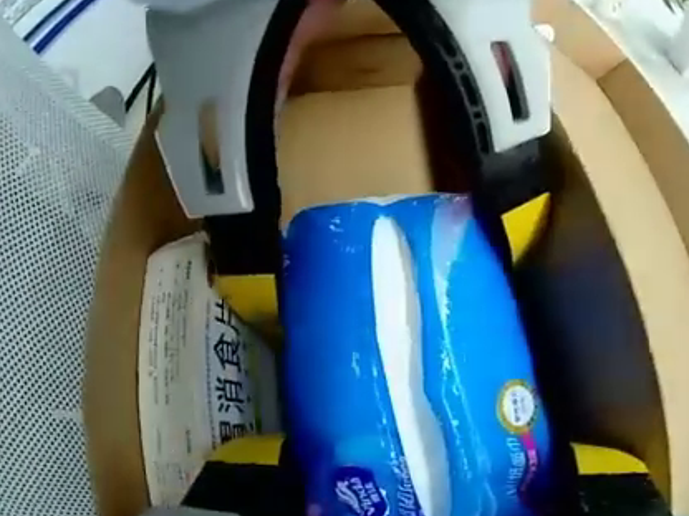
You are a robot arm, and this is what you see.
- how much farther is pixel (626, 22) compared to the white printed paper sheet near (196, 379)
I need it in mm.
- 240 millimetres.
- distance from the white printed paper sheet near (196, 379) to the blue plastic tissue pack near (411, 379)? I need it in mm.
- 68 millimetres.
- From the camera, how far is the blue plastic tissue pack near (411, 379)? I need it in mm.
- 94 millimetres.
- From this vantage point, how far off is pixel (191, 419)? I need it in mm.
- 94 millimetres.
